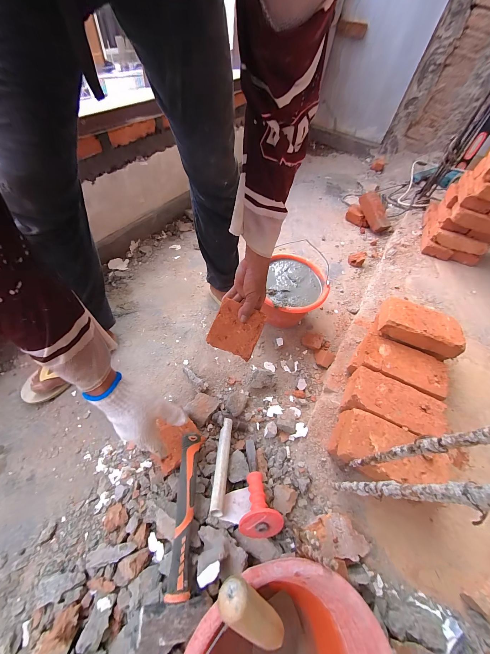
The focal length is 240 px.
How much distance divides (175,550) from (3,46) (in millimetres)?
780

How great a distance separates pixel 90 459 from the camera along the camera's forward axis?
56.4cm

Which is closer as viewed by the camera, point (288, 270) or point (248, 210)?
point (248, 210)

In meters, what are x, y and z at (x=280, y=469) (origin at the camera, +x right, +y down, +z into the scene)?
(0.080, 0.318, 0.536)

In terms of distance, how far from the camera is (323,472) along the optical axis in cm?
52.8

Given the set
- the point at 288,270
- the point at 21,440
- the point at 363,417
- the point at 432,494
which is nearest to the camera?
the point at 432,494

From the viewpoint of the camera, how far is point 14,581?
439mm

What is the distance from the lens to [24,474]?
53.4 cm

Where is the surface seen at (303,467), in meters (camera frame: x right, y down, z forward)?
(0.130, 0.312, 0.536)

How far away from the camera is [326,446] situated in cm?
56.3

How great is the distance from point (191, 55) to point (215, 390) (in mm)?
674

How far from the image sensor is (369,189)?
1.521m

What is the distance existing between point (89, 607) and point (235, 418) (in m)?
0.398

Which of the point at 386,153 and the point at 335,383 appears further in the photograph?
the point at 386,153

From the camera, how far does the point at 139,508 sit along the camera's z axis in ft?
1.618

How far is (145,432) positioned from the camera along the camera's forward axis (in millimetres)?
367

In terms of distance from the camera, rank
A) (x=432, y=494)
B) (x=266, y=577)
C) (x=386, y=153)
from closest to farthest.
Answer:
(x=432, y=494)
(x=266, y=577)
(x=386, y=153)

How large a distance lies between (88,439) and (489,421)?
1.012m

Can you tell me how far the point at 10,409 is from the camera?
0.614 m

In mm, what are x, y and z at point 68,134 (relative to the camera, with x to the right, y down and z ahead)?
(-306, -333, 421)

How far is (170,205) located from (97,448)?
3.195ft

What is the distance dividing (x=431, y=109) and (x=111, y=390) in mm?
2390

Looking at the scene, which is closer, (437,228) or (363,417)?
(363,417)
